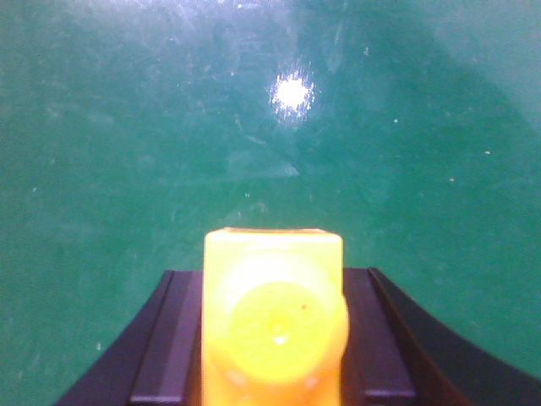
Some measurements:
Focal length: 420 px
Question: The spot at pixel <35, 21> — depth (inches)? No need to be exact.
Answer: 8 inches

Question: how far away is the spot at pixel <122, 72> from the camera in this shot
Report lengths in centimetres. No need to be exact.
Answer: 21 centimetres

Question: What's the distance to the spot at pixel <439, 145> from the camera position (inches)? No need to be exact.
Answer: 9 inches

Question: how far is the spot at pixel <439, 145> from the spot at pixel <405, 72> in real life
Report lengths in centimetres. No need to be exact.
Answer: 4 centimetres

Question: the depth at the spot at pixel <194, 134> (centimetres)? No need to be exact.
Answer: 21 centimetres

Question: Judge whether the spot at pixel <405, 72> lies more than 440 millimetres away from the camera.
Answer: no

